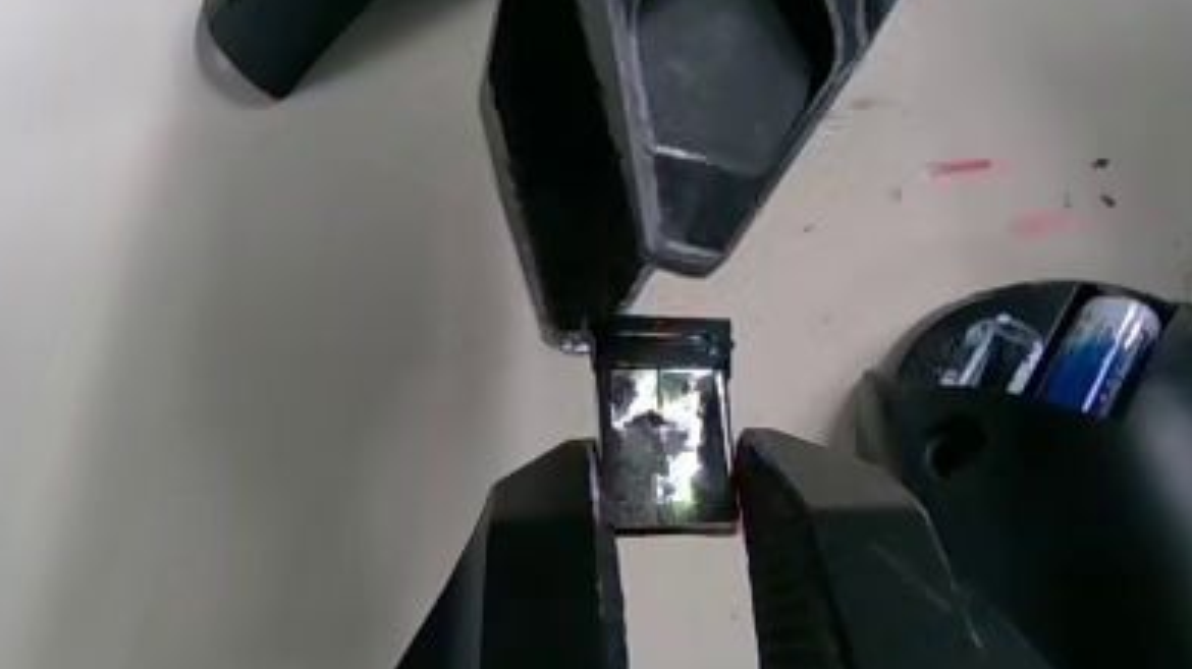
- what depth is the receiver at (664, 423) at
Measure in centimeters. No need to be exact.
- 10 centimeters.
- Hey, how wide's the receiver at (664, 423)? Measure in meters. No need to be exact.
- 0.01 meters.
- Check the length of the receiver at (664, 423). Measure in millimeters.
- 18 millimeters.
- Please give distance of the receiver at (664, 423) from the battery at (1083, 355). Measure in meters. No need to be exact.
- 0.10 meters.
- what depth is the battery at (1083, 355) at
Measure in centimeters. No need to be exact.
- 18 centimeters.
